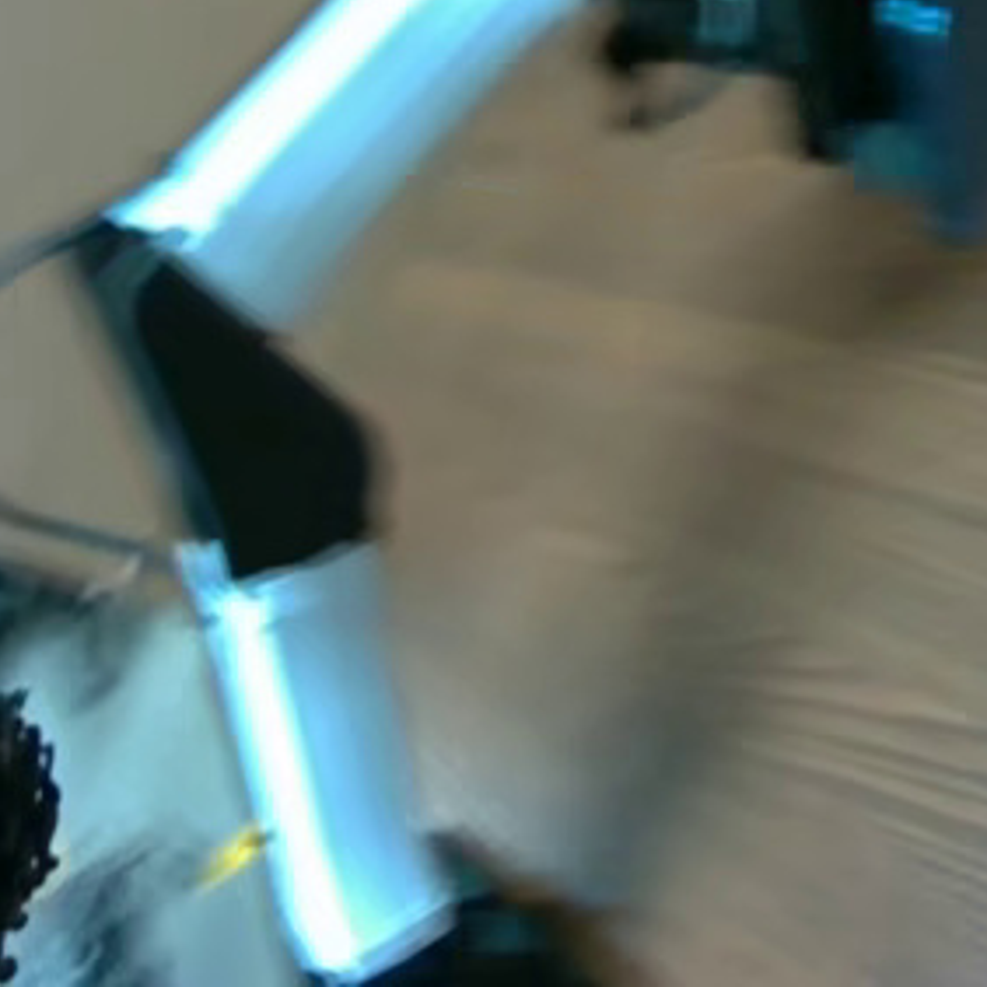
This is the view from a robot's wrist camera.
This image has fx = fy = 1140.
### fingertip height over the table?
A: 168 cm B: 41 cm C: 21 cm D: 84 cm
B

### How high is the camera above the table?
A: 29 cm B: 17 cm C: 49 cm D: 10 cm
C

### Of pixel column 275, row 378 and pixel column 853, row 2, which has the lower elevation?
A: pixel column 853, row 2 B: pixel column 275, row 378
A

